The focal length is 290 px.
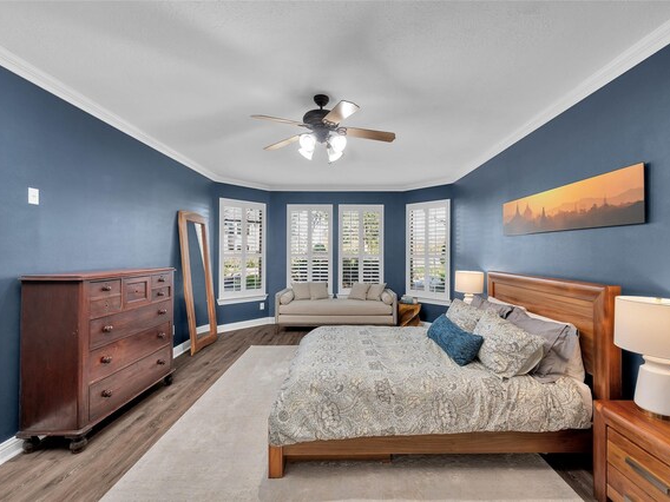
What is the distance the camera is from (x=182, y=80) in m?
2.34

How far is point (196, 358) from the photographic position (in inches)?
161

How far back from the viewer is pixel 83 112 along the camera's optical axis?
2777 mm

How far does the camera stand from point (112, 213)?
3.17 metres

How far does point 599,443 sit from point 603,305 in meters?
0.84

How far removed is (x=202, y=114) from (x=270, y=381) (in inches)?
115

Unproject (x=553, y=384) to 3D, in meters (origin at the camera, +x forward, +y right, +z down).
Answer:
(1.94, 1.53, 0.93)

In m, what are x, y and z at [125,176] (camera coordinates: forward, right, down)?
(3.36, -2.34, -0.84)

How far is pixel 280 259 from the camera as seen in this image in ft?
20.1

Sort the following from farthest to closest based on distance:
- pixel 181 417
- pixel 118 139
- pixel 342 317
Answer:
pixel 342 317
pixel 118 139
pixel 181 417

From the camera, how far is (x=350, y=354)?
8.12 ft

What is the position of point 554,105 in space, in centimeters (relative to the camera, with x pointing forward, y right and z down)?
(249, 197, -130)

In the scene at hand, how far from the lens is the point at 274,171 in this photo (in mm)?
4897

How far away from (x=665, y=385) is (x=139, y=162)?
492 cm

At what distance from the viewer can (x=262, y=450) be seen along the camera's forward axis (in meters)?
2.17

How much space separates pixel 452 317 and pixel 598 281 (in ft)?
3.92

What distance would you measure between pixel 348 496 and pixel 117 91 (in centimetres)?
356

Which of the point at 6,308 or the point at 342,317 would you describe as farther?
the point at 342,317

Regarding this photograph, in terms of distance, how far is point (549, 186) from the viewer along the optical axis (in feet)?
8.72

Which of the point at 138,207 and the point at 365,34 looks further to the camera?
the point at 138,207

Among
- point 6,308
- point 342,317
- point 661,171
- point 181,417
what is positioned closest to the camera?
point 661,171

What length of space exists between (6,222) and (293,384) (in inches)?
92.1

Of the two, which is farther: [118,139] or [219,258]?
[219,258]
